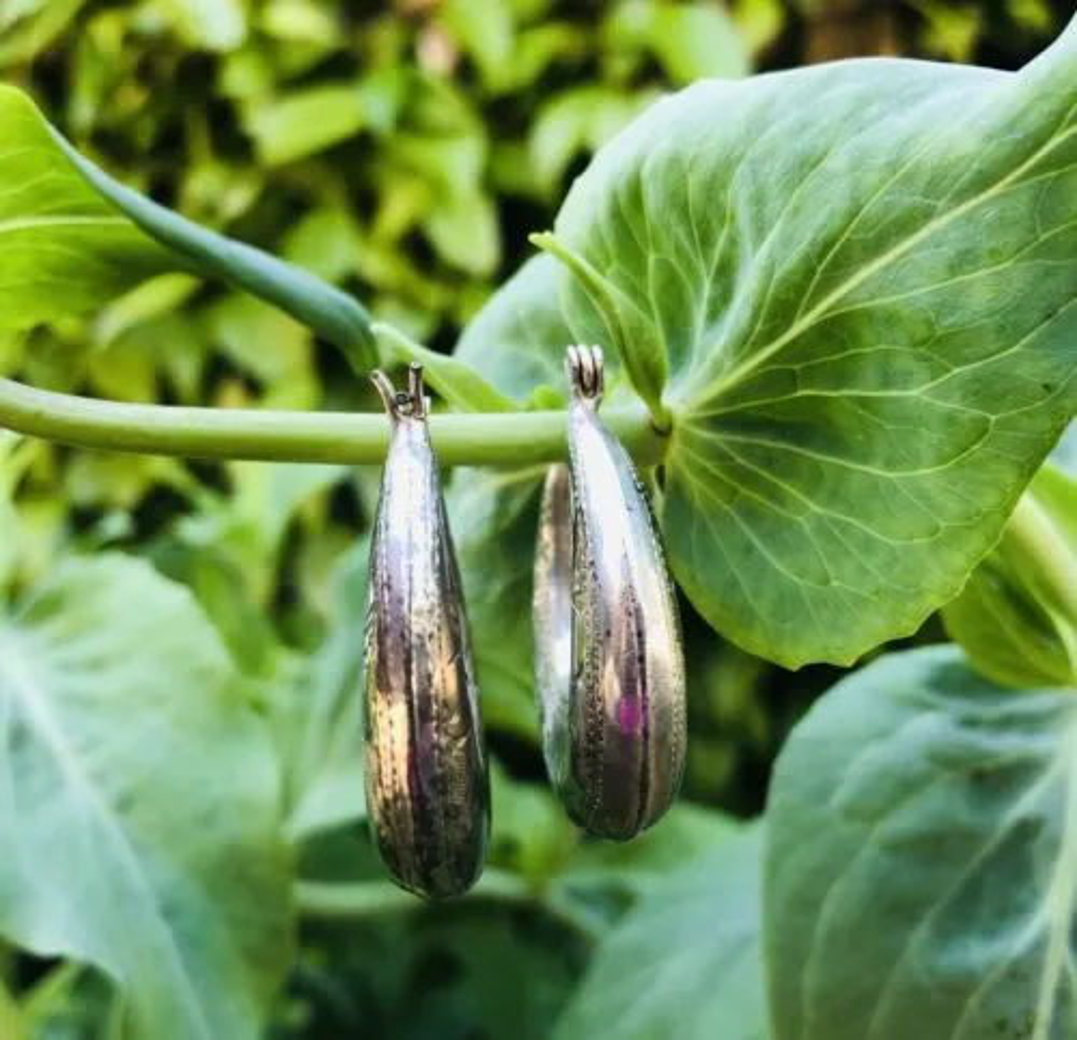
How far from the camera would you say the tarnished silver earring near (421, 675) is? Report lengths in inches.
7.0in
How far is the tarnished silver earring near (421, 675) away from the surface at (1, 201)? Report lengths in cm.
7.4cm
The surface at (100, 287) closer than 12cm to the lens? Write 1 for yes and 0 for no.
0
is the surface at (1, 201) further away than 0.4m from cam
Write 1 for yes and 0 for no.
0
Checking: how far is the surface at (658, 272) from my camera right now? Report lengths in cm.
22.0cm
